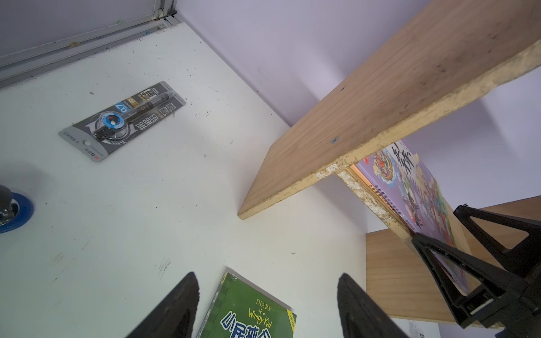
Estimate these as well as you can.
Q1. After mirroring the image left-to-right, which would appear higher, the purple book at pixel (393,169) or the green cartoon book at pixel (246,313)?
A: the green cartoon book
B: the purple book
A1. B

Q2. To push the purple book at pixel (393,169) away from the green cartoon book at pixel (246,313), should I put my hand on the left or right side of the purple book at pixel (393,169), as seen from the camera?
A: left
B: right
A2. A

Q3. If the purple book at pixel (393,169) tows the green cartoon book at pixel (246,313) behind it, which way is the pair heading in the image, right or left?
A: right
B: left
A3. A

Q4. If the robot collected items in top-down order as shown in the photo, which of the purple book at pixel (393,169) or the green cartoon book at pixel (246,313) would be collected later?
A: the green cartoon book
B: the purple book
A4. A

